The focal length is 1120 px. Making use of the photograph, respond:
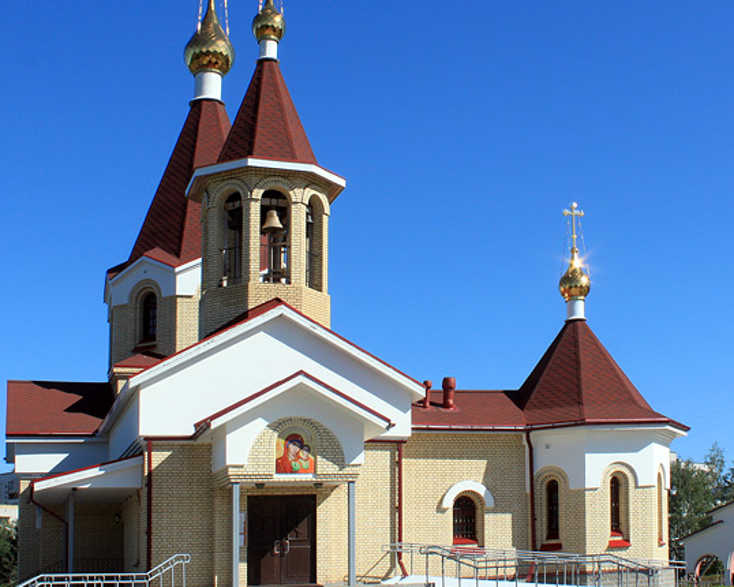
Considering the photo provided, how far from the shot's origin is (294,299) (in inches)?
771

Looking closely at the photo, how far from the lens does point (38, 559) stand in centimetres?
2199

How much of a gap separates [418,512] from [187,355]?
5.44 metres

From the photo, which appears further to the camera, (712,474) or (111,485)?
(712,474)

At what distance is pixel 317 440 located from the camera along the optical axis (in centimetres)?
1702

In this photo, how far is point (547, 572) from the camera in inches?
800

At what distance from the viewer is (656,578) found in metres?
20.2

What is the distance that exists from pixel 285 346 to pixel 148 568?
413cm

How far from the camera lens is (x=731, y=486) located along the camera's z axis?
193 ft

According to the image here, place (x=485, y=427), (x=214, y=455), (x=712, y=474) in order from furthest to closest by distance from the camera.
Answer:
(x=712, y=474)
(x=485, y=427)
(x=214, y=455)

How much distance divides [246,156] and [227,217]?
3.96 feet

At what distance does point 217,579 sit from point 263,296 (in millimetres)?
4919

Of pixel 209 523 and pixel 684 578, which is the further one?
pixel 684 578

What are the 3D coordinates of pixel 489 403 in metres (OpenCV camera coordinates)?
(2.42, 2.17, 22.05)

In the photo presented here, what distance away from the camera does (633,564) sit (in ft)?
64.0

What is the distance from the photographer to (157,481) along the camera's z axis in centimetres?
1746

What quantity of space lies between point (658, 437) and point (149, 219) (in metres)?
12.0

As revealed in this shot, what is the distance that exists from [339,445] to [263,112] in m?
6.93

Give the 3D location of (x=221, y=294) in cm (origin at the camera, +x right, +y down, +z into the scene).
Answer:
(-257, 1, 1993)

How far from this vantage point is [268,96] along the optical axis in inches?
835

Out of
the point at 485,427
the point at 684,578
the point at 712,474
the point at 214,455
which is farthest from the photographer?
the point at 712,474

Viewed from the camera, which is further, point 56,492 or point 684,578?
point 684,578

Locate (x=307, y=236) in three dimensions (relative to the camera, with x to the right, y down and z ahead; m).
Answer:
(-1.08, -1.03, 20.41)
